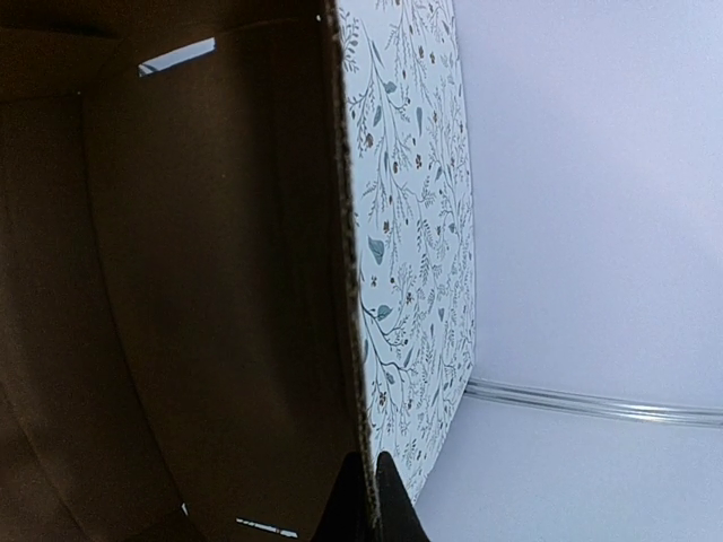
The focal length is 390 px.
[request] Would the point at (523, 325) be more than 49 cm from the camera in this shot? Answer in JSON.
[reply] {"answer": true}
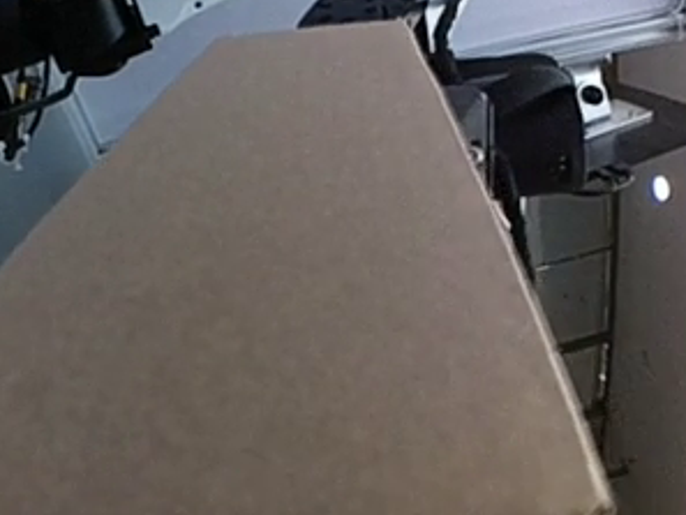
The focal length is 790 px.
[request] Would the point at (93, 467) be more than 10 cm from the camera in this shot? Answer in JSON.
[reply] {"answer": false}
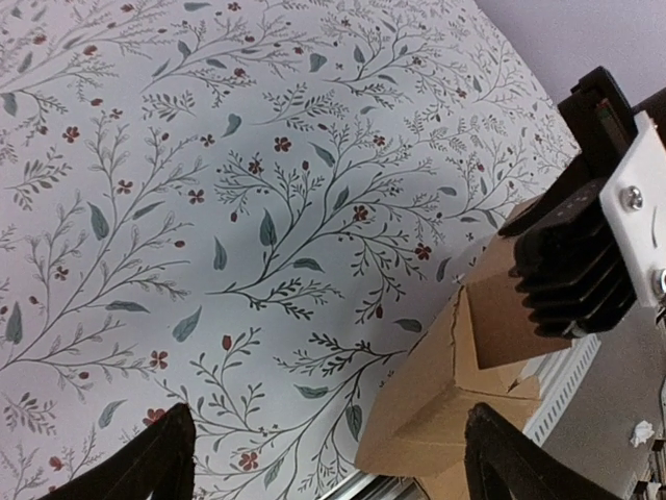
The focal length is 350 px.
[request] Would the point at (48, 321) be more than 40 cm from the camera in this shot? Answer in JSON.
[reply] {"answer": false}
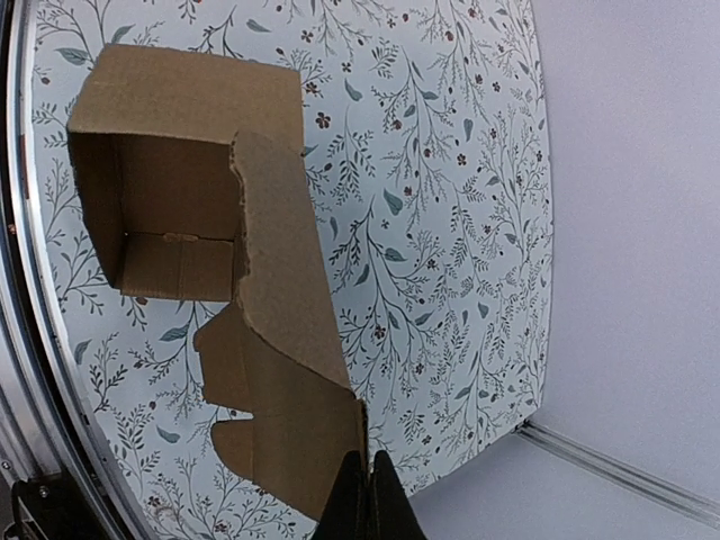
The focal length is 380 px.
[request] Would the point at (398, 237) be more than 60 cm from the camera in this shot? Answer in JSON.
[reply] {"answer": false}
